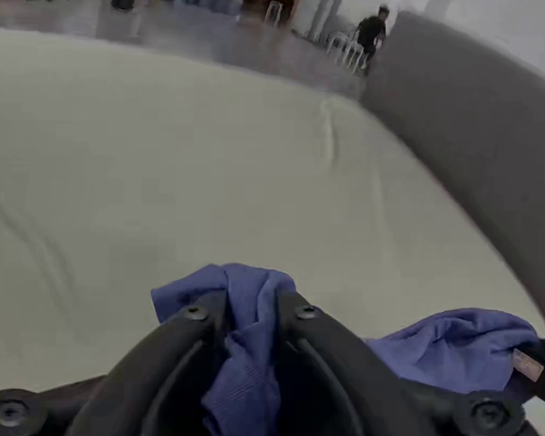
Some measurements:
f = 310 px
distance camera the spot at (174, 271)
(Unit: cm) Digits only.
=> 40.9
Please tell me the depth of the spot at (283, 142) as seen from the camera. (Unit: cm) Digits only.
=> 79.3
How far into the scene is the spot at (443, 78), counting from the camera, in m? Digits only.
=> 0.944
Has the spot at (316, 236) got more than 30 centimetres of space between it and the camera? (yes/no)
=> yes
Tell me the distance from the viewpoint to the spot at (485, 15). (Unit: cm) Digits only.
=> 485.1
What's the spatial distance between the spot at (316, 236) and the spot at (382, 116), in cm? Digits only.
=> 91.7
